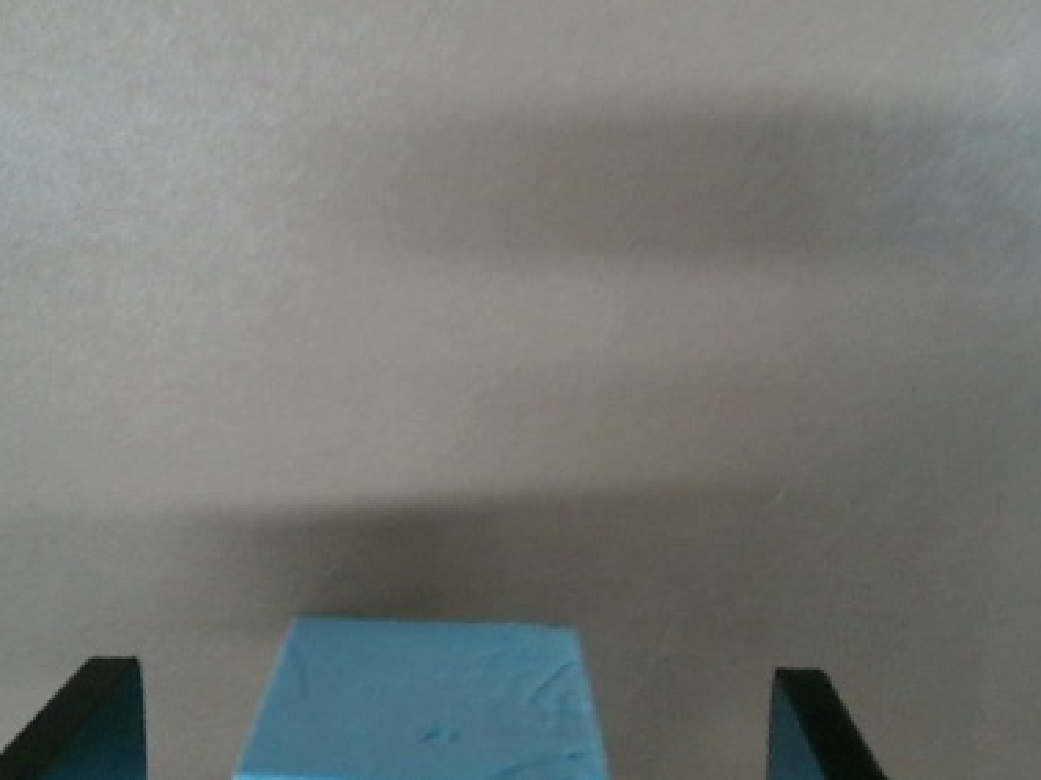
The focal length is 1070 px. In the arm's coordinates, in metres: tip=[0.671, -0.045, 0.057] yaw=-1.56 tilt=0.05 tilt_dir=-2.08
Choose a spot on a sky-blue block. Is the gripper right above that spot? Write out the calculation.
Sky-blue block: at (421, 775)
Spot straight below the gripper: (463, 602)
Offset right in the image ≈ -0.006 m
Offset up in the image ≈ -0.007 m
Image right, in the arm's axes = (cos(yaw), sin(yaw)) = (cos(-1.56), sin(-1.56)) = (0.011, -1.000)
Image up, in the arm's axes = (-sin(yaw), cos(yaw)) = (1.000, 0.011)
Move = offset right × image right + offset up × image up = -0.006 × (0.011, -1.000) + (-0.007) × (1.000, 0.011) = (-0.007, 0.006) m
Goal = tip + move = (0.671, -0.045) + (-0.007, 0.006) = (0.664, -0.039) m
Length of the move = √((-0.007)² + 0.006²) = 0.009 m
Lined up (within 0.02 m)? 0.009 < 0.02, so yes
